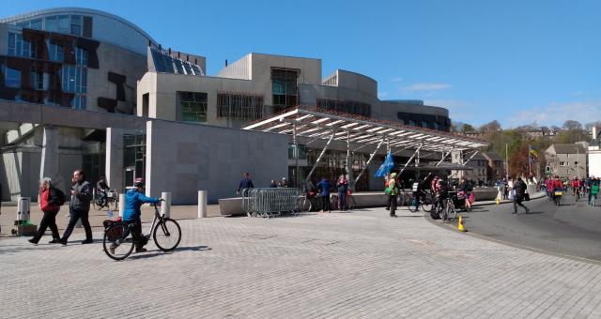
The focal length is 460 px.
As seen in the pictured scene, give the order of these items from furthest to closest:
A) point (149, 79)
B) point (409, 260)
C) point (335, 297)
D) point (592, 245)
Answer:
point (149, 79) > point (592, 245) > point (409, 260) > point (335, 297)

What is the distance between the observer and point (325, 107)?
50781 mm

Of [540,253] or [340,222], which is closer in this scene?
[540,253]

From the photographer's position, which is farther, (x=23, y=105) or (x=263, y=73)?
(x=263, y=73)

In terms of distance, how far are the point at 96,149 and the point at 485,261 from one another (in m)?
32.0

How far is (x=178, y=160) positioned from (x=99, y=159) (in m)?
12.3

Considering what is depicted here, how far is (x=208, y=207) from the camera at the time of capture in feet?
74.0

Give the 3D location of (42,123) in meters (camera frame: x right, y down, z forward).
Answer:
(-16.78, -2.35, 29.78)

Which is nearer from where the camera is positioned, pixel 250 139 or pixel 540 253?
pixel 540 253

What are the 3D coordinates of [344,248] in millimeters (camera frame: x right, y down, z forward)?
(936, 1903, 9812)

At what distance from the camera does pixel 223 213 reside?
17.6 metres

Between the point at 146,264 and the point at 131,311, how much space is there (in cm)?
306

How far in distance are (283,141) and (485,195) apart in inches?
589

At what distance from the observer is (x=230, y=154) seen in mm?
28031

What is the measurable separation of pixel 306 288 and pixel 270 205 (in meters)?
11.4

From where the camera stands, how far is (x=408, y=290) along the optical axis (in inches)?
244

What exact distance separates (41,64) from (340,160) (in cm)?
3622

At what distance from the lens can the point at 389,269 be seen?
7.56m

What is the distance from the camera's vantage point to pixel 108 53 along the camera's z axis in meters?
58.5

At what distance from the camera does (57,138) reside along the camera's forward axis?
3148cm

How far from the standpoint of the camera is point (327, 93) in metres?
51.2

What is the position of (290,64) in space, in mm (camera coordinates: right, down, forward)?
(-1086, -10501, 50406)

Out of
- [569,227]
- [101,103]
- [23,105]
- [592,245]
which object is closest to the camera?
[592,245]
